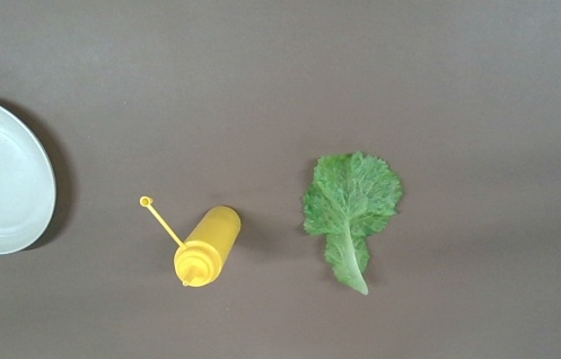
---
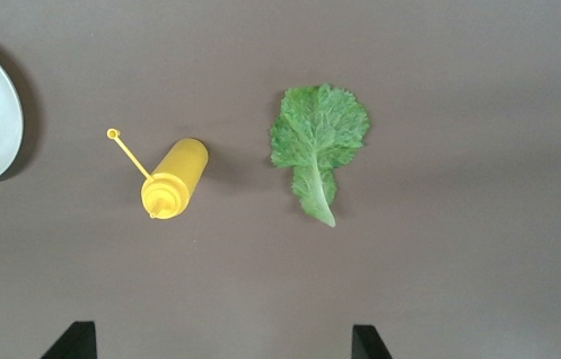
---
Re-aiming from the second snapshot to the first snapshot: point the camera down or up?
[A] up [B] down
A
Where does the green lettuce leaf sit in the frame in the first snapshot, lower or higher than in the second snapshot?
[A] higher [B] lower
B
